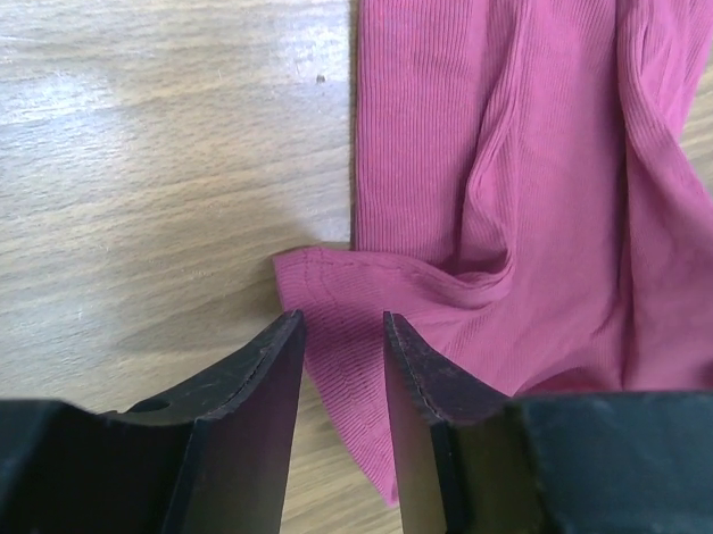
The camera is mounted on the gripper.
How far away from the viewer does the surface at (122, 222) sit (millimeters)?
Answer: about 149 mm
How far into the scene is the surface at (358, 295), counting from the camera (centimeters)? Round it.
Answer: about 17 cm
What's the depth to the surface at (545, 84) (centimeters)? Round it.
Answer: about 18 cm
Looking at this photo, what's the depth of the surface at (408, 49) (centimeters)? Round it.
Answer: about 16 cm
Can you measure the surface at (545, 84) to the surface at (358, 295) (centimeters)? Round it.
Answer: about 12 cm
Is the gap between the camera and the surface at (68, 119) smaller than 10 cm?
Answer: no
